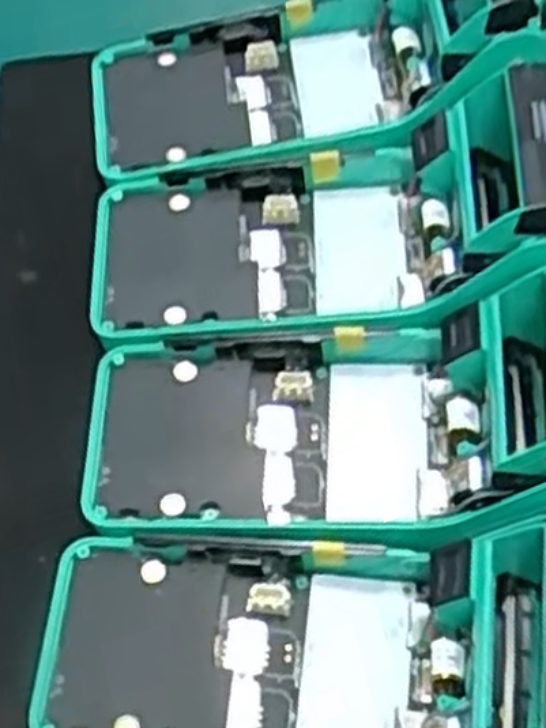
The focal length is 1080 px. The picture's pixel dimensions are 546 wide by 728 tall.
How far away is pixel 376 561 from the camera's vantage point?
34.3cm

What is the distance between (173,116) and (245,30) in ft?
0.156

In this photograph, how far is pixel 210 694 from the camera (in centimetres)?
32.2

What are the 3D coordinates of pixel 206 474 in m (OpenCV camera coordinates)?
(-0.023, 0.038, 0.369)

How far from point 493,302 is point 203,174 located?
0.440 feet

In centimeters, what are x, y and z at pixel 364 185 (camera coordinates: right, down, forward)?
(3.3, -6.6, 44.1)

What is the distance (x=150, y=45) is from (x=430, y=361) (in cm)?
19.4

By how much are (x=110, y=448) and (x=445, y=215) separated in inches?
5.80

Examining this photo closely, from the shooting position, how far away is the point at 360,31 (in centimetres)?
49.4

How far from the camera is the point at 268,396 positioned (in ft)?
1.274

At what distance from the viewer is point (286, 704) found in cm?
32.3

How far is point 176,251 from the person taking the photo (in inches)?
16.72

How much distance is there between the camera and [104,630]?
1.098 feet

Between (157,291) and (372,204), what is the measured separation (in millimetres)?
91

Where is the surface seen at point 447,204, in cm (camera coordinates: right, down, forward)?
(6.0, -5.4, 41.1)

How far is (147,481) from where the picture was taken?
36.4 cm

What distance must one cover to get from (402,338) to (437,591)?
0.103 meters

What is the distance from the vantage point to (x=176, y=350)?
1.287 feet
